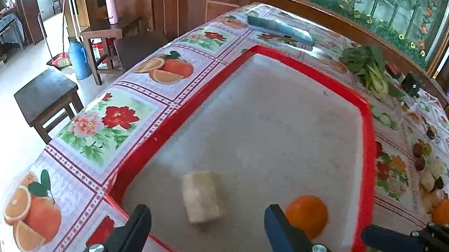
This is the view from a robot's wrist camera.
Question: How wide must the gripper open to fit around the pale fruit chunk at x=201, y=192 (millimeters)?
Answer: roughly 27 millimeters

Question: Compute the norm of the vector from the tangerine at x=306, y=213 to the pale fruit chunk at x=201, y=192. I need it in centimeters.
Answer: roughly 7.9 centimeters

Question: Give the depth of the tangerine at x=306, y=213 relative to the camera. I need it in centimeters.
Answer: roughly 13.5 centimeters

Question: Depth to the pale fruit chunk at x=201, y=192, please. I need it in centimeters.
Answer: roughly 14.3 centimeters

